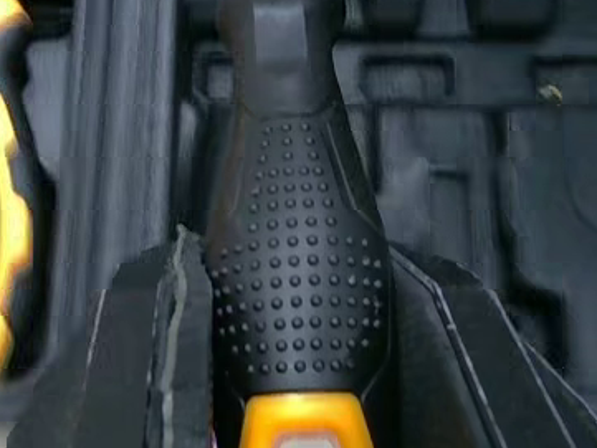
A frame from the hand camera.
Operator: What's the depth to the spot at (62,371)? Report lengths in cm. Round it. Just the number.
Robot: 6
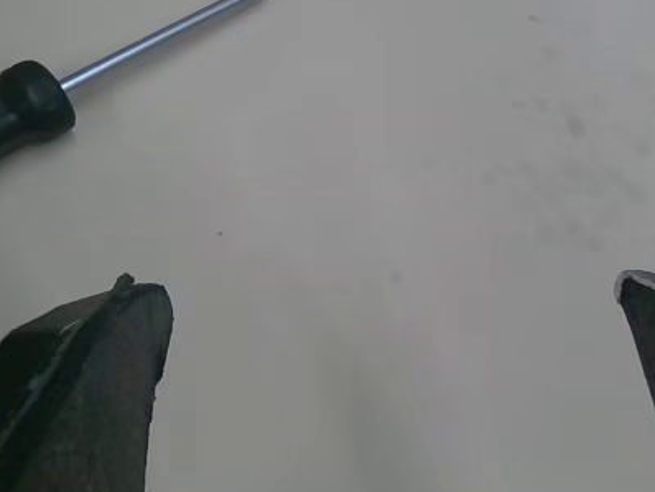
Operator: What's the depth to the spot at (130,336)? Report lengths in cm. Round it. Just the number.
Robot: 8
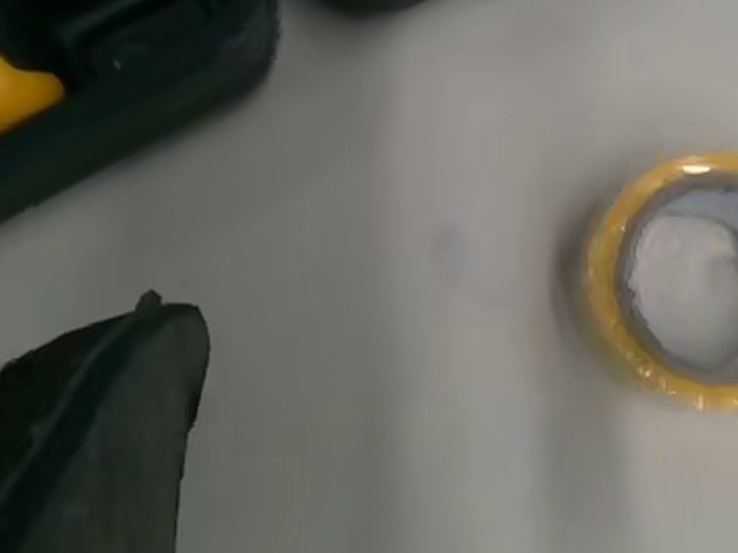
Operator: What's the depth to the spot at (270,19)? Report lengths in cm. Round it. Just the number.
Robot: 15
